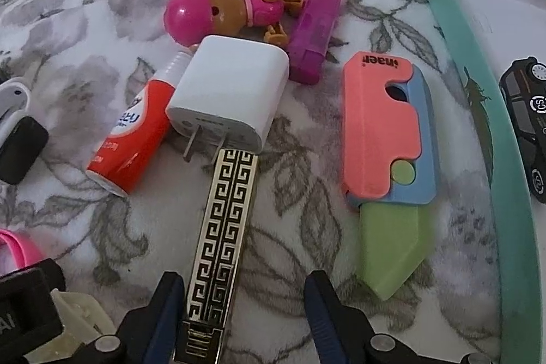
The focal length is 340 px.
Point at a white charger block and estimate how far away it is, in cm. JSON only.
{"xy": [228, 94], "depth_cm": 12.8}
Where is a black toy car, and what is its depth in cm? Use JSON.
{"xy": [521, 94], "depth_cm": 11.0}
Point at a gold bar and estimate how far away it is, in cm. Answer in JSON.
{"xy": [228, 210], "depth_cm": 11.7}
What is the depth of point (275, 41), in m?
0.15
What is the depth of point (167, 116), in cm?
13.9
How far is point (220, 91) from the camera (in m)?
0.13
